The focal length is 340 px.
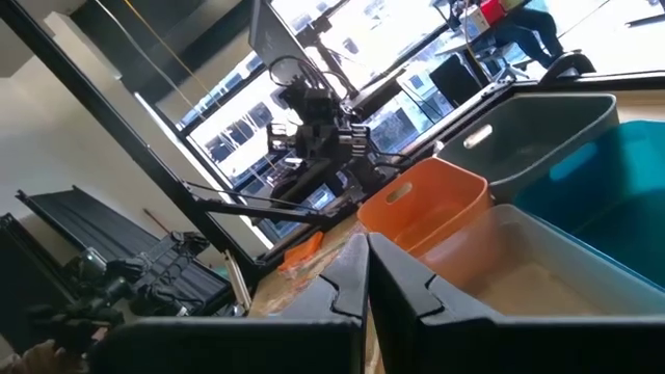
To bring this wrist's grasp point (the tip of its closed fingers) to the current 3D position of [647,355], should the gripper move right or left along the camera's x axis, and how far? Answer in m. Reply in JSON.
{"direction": "right", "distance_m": 0.023}

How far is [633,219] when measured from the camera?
294 mm

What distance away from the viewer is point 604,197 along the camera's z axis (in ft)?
1.046

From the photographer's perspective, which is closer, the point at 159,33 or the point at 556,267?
the point at 556,267

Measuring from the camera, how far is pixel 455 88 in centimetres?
344.6

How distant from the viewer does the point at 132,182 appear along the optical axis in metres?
3.490

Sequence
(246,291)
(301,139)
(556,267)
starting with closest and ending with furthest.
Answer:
(556,267) → (301,139) → (246,291)

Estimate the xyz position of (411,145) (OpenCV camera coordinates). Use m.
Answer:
(0.180, -0.103, 0.838)

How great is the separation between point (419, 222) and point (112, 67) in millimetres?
4003

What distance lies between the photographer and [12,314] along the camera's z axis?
2.201 meters

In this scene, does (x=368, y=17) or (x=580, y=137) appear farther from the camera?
(x=368, y=17)

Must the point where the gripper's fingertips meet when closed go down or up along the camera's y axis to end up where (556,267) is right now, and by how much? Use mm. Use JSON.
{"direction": "down", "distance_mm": 49}

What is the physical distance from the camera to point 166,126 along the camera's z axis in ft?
11.829

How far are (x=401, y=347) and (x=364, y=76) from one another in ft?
12.276

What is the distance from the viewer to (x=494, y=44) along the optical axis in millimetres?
2358

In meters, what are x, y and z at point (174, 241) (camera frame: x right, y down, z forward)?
(-0.483, 0.158, 0.980)

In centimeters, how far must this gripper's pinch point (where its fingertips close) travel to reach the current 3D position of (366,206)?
41.0

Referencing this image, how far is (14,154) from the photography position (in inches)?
101.24

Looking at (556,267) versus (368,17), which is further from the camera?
(368,17)

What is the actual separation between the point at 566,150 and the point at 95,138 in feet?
12.857

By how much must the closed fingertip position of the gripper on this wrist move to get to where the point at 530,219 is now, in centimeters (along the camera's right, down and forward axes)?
(14.8, 0.8, 16.9)

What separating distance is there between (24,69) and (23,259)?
1.720m

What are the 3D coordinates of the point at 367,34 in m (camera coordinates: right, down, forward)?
(0.289, -1.582, 3.485)

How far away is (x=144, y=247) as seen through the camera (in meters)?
2.965

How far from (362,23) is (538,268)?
3.605 metres

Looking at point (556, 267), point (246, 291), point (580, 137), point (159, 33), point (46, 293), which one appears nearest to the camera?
point (556, 267)

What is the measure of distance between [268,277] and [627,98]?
0.721m
